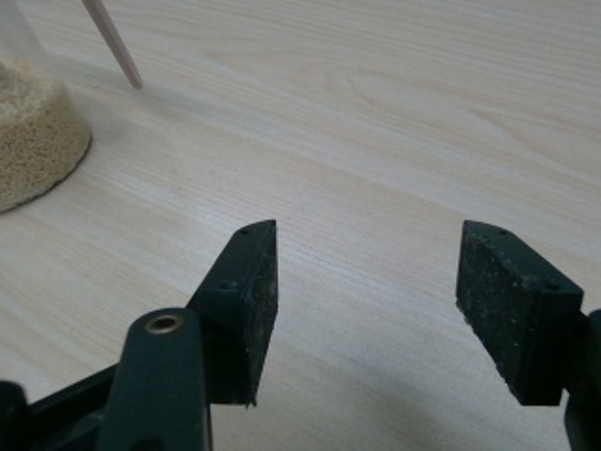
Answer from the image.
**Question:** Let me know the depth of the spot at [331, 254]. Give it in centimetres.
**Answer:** Roughly 15.9 centimetres from the viewpoint.

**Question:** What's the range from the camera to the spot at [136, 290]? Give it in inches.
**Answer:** About 6.1 inches.

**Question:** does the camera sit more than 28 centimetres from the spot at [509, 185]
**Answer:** no

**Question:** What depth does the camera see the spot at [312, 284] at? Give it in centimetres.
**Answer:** Maybe 15.1 centimetres.

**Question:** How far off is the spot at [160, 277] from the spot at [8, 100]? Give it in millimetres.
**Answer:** Roughly 87 millimetres.

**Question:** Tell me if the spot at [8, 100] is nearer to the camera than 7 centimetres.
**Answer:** no

